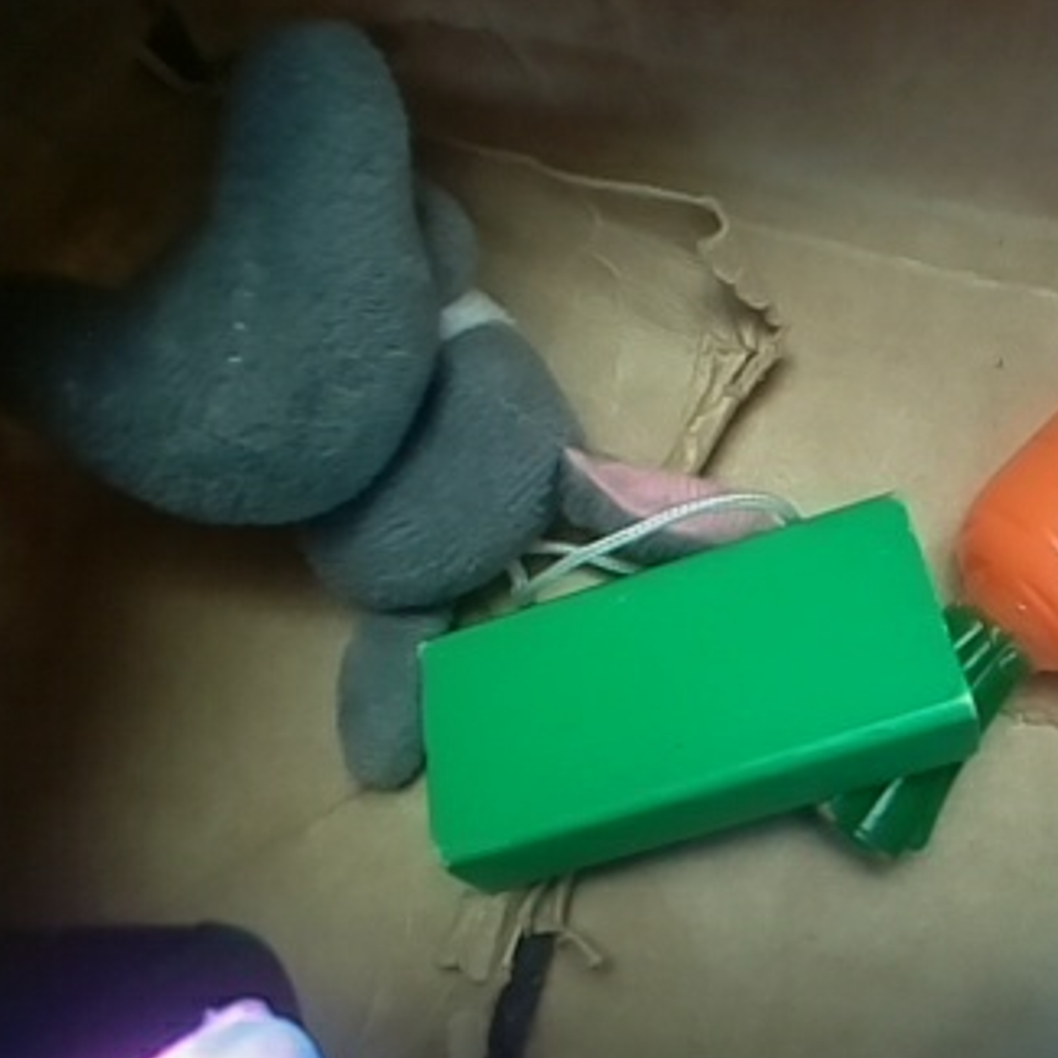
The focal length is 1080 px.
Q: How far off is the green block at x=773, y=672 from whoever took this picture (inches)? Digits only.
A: 4.6
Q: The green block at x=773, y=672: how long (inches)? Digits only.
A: 2.3
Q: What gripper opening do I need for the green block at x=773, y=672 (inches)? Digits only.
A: 1.2
